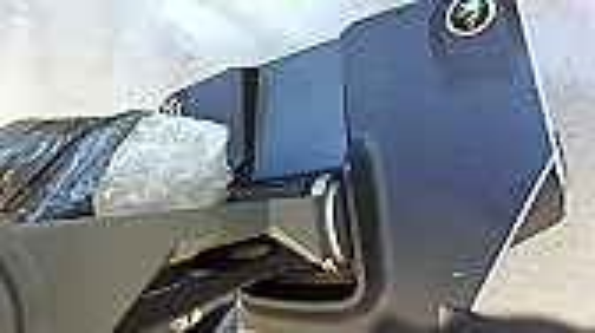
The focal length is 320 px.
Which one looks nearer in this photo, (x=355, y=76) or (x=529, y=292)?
(x=355, y=76)

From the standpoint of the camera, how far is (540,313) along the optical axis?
22.37 inches

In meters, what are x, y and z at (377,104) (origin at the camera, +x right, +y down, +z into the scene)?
(0.107, -0.083, 0.428)

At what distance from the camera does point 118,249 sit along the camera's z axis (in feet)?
0.554

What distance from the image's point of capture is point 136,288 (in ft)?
0.572

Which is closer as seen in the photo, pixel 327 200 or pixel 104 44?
pixel 327 200

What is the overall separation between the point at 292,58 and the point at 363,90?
0.617 feet

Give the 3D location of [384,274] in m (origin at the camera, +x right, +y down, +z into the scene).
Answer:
(0.107, 0.133, 0.392)

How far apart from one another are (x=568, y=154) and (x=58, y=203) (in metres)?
0.729

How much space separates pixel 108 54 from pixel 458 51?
1.322 meters

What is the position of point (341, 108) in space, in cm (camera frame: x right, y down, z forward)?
(6.7, -8.8, 47.9)

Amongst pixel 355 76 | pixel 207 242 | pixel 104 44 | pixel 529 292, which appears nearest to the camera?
pixel 207 242

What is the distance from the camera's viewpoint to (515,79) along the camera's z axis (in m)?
0.357

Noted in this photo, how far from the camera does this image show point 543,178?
1.129 ft

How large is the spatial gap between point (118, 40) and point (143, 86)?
0.850 feet

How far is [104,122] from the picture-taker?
0.306 m

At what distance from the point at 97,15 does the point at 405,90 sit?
4.662ft

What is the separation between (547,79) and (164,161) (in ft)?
2.119

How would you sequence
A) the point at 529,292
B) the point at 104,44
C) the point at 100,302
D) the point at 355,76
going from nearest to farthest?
the point at 100,302 < the point at 355,76 < the point at 529,292 < the point at 104,44

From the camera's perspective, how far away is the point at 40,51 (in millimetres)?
1549

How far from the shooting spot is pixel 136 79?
3.831ft

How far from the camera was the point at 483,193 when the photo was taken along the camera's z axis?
36.0 centimetres

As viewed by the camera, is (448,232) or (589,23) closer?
(448,232)
